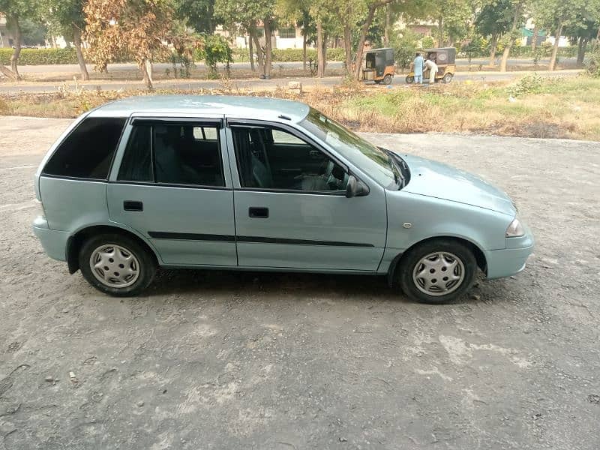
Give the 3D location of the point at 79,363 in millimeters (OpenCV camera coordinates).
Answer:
(-1574, 990, 3195)

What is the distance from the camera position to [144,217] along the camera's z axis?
3756 millimetres

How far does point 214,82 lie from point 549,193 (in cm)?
2507

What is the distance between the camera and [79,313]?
3.83 meters

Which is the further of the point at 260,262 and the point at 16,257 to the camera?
the point at 16,257

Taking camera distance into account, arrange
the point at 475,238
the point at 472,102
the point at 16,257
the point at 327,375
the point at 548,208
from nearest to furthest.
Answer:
the point at 327,375 → the point at 475,238 → the point at 16,257 → the point at 548,208 → the point at 472,102

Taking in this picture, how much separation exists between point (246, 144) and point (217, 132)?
10.2 inches

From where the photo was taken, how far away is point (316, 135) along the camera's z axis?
3779 mm

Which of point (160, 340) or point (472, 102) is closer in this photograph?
point (160, 340)

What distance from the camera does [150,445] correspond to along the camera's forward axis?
2.52 meters

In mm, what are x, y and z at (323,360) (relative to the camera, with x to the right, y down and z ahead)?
(170, 972, 3207)

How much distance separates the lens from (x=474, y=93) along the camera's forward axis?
18.7 meters

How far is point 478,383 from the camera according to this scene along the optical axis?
297 cm

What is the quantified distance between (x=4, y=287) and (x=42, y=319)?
0.85 metres

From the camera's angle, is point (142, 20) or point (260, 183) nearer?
point (260, 183)

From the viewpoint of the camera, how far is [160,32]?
19.3 meters

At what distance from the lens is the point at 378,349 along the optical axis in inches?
131

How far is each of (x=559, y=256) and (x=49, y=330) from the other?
4.99 metres

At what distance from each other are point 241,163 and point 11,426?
2.36 meters

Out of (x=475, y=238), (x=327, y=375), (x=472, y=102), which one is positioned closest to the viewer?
(x=327, y=375)

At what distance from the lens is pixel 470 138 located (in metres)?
11.1

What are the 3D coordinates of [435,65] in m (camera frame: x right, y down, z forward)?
(7.83, -9.22, 25.84)

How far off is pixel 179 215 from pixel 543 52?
174 feet
